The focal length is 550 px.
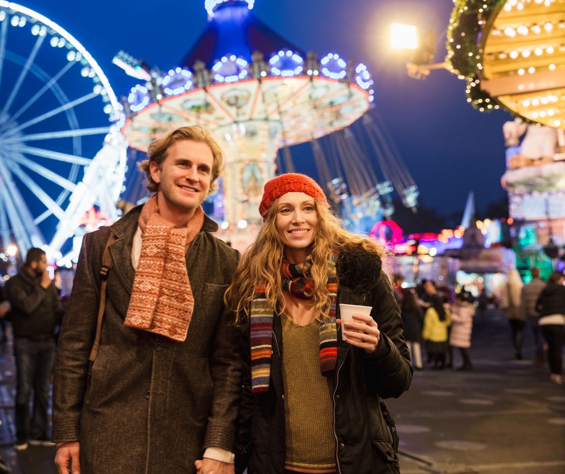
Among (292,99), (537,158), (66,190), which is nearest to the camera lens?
(292,99)

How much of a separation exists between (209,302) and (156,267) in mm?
310

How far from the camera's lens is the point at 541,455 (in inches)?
202

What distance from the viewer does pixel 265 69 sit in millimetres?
17719

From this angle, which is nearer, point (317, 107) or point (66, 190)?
point (317, 107)

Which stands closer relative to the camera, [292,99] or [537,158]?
[292,99]

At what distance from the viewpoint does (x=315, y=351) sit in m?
2.51

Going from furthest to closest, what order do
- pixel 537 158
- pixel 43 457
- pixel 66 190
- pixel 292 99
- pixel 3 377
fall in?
pixel 537 158 → pixel 66 190 → pixel 292 99 → pixel 3 377 → pixel 43 457

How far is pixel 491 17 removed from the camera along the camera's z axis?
18.8 feet

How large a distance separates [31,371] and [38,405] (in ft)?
1.27

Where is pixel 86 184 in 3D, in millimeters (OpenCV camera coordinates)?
(-8883, -2395, 24953)

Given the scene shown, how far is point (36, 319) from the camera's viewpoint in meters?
6.06

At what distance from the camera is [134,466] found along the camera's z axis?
7.72 feet

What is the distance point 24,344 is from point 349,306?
5.01 m

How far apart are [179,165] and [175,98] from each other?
666 inches

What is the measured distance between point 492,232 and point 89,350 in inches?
2264

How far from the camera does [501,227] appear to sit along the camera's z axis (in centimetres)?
5516

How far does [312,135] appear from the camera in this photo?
1000 inches

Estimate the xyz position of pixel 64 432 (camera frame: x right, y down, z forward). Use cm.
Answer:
(-95, 85, 239)

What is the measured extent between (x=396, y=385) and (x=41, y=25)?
2336 centimetres

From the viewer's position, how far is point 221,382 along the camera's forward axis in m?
2.58

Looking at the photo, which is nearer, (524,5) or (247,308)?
(247,308)

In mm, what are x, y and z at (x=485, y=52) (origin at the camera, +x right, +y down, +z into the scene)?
(2498, -2264, 6762)
